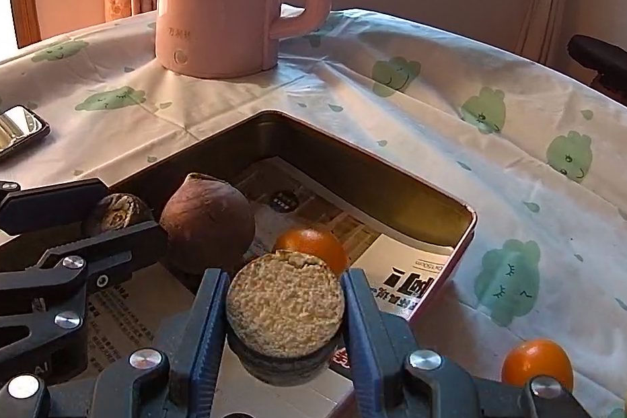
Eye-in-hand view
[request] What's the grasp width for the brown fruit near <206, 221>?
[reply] Roughly 4.5 centimetres.
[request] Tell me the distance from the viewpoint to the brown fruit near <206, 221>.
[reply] Roughly 18.6 centimetres.
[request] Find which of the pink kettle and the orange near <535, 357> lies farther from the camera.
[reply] The pink kettle.
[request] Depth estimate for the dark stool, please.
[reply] Roughly 133.0 centimetres.
